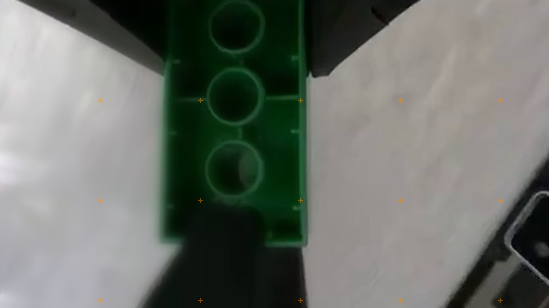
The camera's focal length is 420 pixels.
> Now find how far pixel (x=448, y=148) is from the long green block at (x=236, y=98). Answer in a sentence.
I'd say 173mm.
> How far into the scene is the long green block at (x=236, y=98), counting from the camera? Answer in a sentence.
I'd say 96mm.
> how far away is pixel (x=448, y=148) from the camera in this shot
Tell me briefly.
Looks like 232mm.
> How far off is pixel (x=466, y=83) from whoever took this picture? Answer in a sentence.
Its depth is about 215mm.
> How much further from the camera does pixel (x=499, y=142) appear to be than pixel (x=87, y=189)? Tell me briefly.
Just about 43mm.
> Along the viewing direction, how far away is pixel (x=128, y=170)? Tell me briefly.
Close to 196mm.
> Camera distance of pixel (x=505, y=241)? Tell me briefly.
265mm or so.
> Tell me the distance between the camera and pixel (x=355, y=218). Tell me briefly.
241mm or so.
